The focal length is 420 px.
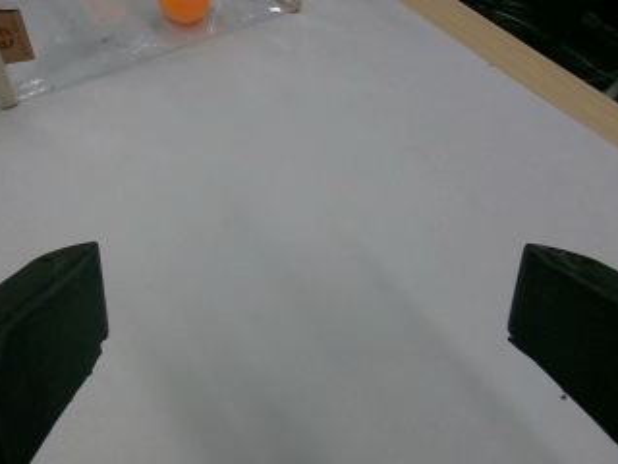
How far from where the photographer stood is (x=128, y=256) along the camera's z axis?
0.216 meters

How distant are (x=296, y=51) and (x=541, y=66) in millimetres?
243

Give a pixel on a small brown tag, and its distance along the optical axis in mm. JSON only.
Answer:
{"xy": [6, 35], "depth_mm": 228}

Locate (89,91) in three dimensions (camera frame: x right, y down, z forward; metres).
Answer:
(-0.149, -0.096, 0.273)

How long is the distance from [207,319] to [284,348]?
1.61 inches

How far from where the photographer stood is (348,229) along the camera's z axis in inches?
9.87

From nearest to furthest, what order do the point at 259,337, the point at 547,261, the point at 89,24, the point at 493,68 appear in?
the point at 547,261, the point at 259,337, the point at 89,24, the point at 493,68

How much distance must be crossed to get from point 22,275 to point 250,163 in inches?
8.01

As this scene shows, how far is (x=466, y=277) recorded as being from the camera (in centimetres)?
24.8

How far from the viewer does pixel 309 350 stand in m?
0.208

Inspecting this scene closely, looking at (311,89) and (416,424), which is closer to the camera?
(416,424)

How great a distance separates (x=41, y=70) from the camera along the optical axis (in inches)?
10.82

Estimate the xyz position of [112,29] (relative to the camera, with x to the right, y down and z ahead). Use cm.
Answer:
(-15.2, -15.6, 31.0)

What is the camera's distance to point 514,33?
5.251 feet

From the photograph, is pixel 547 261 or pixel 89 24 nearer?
pixel 547 261

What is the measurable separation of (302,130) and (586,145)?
8.40 inches

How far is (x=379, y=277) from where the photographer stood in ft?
0.778

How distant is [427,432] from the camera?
0.651 ft
